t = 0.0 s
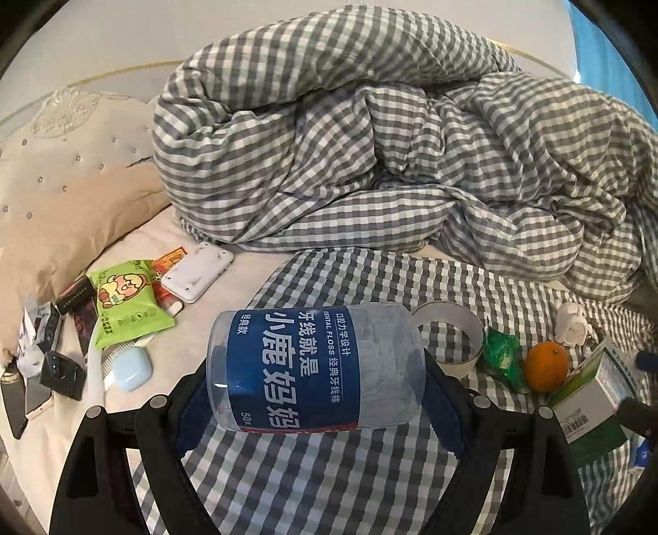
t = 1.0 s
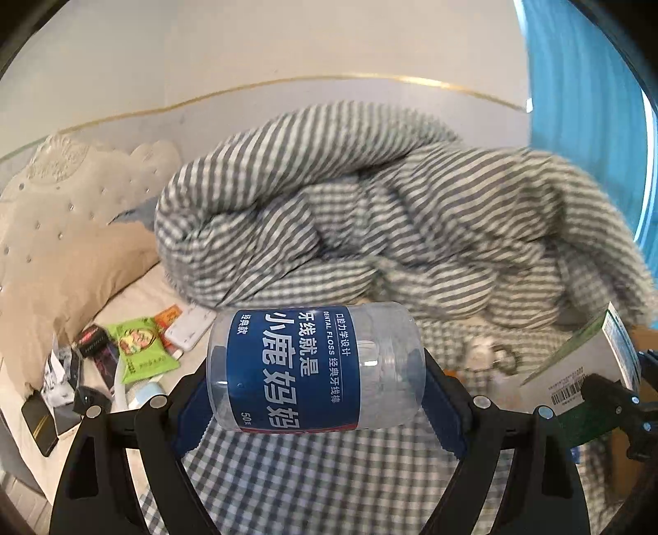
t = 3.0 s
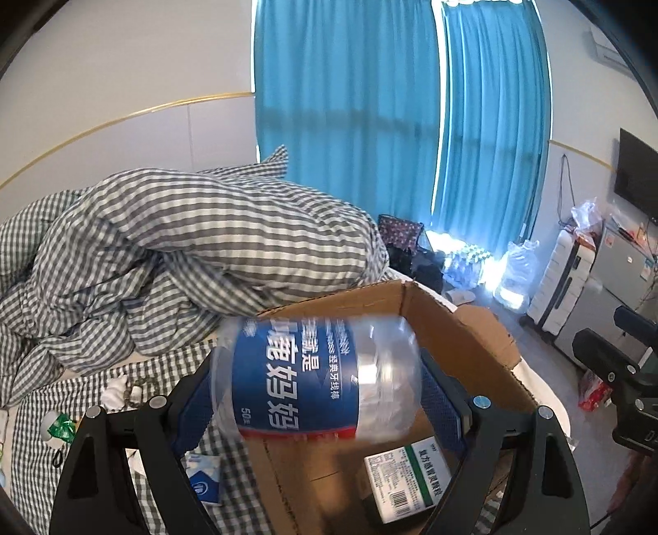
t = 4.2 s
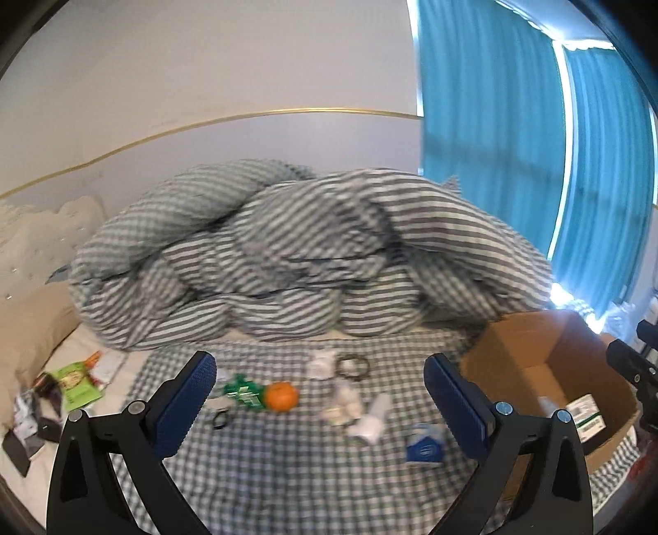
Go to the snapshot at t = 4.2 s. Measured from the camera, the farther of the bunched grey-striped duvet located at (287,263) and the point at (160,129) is the point at (160,129).
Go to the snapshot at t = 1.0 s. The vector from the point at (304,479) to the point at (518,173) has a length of 51.8 cm.
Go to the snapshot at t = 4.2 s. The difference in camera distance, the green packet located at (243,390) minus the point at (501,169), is -87.7 cm.
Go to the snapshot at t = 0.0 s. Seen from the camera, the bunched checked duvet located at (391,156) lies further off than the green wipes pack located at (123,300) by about 7.9 cm.
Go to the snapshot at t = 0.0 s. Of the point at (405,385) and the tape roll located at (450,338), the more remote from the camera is the tape roll located at (450,338).
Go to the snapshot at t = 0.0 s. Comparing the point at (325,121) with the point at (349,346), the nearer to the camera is the point at (349,346).
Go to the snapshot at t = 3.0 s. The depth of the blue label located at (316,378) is 8.6 cm.
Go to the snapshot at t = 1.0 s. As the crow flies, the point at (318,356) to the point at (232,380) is 3.2 cm.
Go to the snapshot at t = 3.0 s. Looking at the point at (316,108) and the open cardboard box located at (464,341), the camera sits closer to the open cardboard box located at (464,341).
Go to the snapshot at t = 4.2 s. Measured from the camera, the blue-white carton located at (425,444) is 29.7 cm away.
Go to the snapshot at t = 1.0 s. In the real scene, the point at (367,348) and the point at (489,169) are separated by 38.3 cm, point to point.
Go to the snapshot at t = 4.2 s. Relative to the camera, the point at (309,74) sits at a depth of 95.2 cm.
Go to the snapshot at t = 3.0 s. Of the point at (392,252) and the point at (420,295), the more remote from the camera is the point at (392,252).
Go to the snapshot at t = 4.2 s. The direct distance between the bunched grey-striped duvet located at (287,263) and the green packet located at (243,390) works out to 24.9 cm.
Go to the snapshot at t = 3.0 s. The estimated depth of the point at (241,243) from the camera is 29.4 cm.
